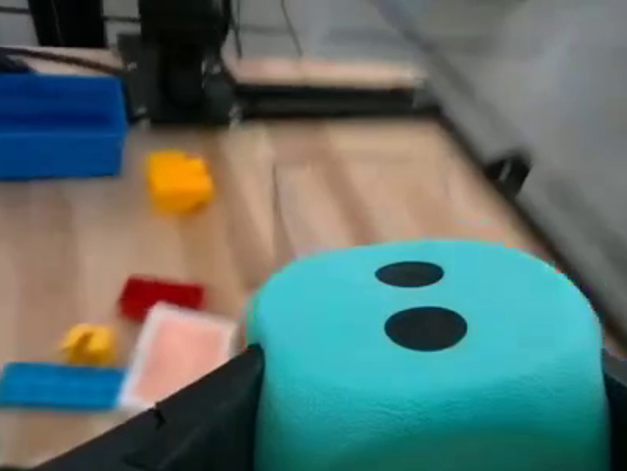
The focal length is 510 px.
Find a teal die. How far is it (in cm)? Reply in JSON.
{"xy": [433, 446], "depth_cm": 8.6}
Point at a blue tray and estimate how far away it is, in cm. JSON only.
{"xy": [39, 140], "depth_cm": 47.7}
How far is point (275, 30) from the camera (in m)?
2.967
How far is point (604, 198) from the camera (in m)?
2.646
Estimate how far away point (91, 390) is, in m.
0.365
